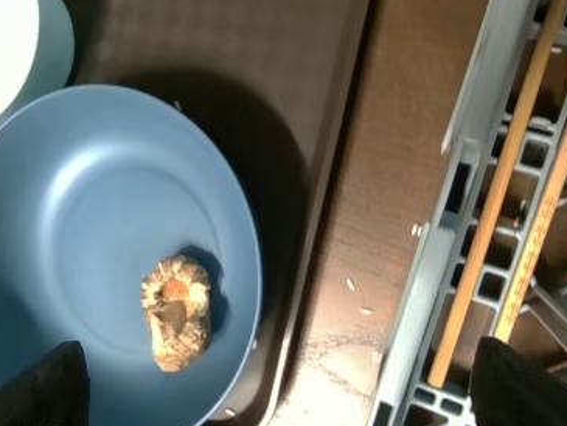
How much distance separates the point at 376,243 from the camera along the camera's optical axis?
0.277 m

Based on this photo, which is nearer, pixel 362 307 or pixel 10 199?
pixel 362 307

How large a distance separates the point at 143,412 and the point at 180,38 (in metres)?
0.222

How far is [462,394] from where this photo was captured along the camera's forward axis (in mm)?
253

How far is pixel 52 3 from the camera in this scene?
11.90 inches

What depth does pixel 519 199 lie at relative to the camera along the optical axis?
0.247 meters

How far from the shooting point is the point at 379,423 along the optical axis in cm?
18.7

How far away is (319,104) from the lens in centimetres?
28.2

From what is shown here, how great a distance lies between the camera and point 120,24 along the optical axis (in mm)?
319

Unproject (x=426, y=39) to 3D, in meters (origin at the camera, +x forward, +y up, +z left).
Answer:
(0.266, 0.092, -0.076)

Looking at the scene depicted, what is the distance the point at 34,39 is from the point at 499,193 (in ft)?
0.870

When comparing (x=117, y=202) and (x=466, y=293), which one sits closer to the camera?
(x=466, y=293)

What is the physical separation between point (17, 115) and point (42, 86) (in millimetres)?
33

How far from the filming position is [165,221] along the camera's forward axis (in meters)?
0.309

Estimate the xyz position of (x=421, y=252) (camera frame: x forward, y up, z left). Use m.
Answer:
(0.176, -0.014, -0.048)

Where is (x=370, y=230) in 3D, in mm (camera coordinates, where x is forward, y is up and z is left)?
(278, -10, -48)

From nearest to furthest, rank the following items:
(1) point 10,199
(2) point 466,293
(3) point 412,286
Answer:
(3) point 412,286 → (2) point 466,293 → (1) point 10,199

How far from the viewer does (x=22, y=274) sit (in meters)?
0.326

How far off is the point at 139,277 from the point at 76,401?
228mm

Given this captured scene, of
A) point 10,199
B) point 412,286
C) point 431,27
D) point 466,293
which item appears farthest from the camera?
point 10,199

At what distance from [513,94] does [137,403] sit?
0.263 metres

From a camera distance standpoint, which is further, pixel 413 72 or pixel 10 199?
pixel 10 199

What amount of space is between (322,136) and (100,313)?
0.181 metres
